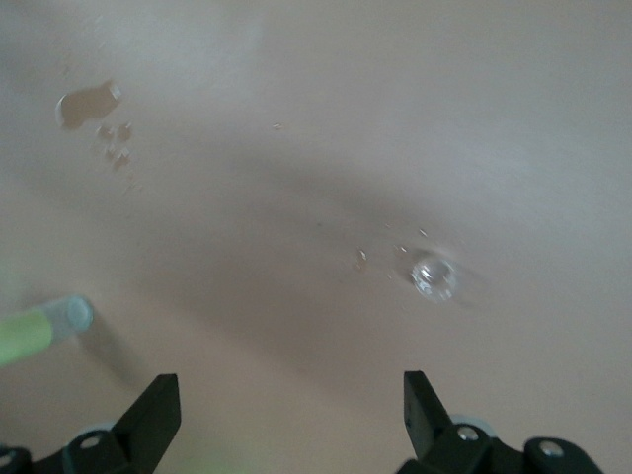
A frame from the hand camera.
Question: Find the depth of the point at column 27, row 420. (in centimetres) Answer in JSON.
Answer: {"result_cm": 81.6}

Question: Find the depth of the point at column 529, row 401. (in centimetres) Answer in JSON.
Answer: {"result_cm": 51.1}

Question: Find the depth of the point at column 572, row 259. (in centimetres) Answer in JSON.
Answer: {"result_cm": 47.0}

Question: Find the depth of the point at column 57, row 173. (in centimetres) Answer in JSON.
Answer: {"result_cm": 68.9}

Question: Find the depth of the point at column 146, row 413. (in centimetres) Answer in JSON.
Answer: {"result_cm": 12.0}

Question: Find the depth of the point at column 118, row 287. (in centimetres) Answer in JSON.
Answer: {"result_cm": 68.7}

